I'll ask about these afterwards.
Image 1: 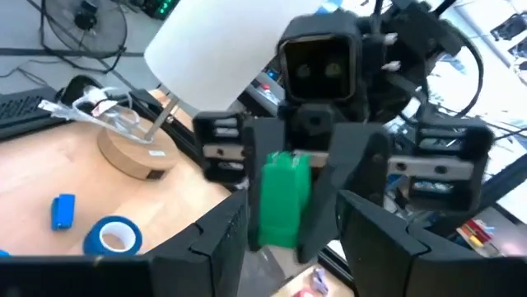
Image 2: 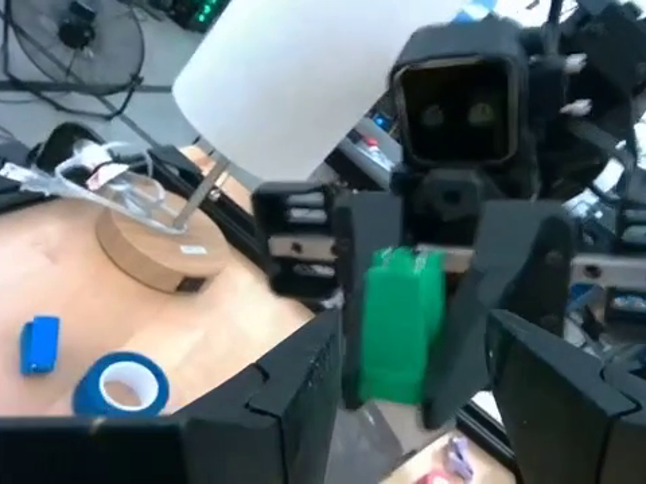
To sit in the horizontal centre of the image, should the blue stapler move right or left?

Right.

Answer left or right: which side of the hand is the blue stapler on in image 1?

Left.

